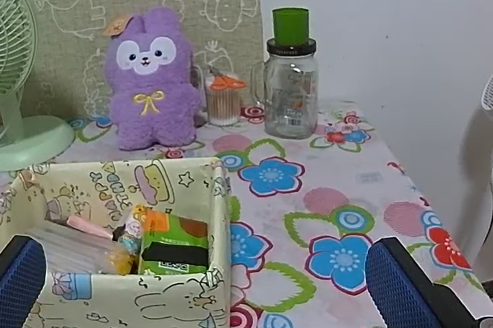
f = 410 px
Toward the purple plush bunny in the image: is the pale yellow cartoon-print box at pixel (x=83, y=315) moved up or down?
up
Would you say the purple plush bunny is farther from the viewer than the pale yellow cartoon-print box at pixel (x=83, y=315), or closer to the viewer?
farther
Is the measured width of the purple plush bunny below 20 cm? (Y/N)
Y
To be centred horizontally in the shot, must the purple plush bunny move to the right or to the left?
right
